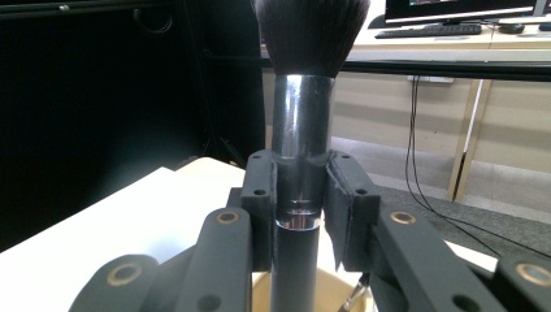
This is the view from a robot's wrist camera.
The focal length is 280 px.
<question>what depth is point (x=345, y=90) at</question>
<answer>About 1375 millimetres.</answer>
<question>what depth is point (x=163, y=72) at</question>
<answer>About 1348 millimetres.</answer>
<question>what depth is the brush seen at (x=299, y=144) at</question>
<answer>About 80 millimetres.</answer>
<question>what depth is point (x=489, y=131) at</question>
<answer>About 1121 millimetres.</answer>
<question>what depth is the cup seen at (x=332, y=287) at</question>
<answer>About 193 millimetres.</answer>
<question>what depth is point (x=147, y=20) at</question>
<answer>About 1241 millimetres.</answer>
